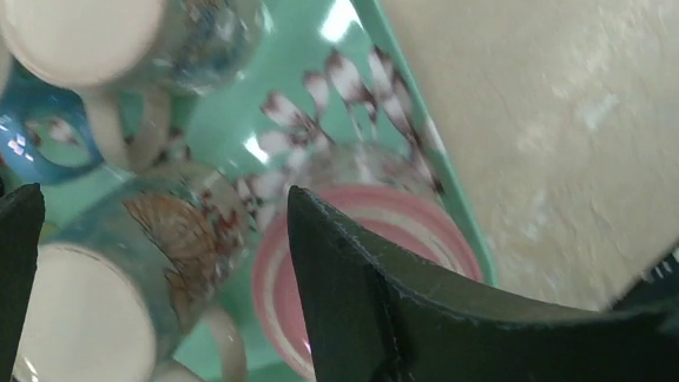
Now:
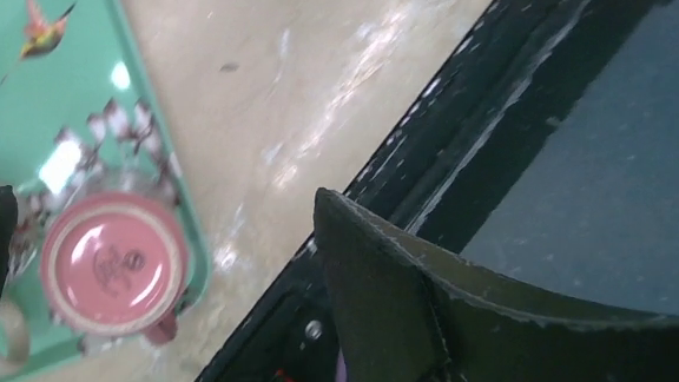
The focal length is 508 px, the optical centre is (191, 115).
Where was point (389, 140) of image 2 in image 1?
out of view
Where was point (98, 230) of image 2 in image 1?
hidden
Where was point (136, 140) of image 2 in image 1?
[372, 103]
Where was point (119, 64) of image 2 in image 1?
out of view
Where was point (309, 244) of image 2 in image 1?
[678, 253]
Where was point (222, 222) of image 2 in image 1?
[510, 216]
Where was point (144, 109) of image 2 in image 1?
[382, 58]
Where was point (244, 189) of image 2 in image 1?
[548, 167]
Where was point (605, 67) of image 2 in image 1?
out of view
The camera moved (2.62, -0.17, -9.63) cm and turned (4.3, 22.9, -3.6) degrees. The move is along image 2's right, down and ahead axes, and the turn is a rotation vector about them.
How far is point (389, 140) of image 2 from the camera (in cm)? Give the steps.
Same point in image 1: out of view, so can't triangulate
Depth by eye ≈ 42.4 cm
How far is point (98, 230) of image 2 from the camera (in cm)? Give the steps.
Same point in image 1: hidden, so can't triangulate
Depth by eye ≈ 28.7 cm
